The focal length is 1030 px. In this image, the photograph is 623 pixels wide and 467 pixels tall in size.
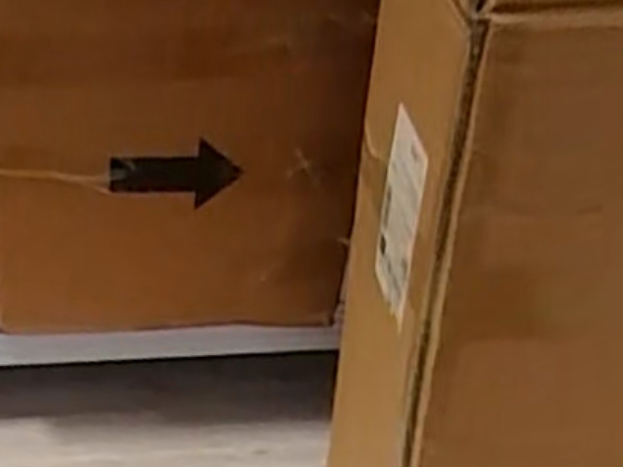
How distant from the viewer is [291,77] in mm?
817

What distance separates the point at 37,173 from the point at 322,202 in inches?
9.35

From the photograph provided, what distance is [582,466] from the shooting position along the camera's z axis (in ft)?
2.291

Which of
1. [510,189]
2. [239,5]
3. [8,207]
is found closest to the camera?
[510,189]

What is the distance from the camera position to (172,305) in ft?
2.926

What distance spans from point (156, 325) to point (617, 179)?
0.452 metres

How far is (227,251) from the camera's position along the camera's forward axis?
863mm

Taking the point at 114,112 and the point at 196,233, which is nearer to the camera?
the point at 114,112

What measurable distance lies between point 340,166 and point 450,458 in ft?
0.895

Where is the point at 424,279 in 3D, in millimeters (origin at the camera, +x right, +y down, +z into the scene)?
(65, 27, 624)

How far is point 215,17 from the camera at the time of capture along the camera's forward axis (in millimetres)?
722

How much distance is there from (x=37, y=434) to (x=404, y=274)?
1.599ft

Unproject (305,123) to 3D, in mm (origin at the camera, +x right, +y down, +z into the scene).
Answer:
(-6, -88, 832)

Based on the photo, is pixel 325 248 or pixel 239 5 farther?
pixel 325 248

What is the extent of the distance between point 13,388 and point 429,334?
505 millimetres

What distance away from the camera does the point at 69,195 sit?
2.677 feet

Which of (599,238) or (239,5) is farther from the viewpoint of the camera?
(239,5)

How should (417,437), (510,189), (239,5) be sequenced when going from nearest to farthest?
(510,189)
(417,437)
(239,5)

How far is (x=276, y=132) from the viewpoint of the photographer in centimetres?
82.0

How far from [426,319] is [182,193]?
272 millimetres

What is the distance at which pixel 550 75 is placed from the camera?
53.0 cm

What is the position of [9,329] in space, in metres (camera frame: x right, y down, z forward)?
(-0.268, 0.086, 0.887)

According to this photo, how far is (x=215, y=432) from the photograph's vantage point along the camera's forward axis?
3.335 ft
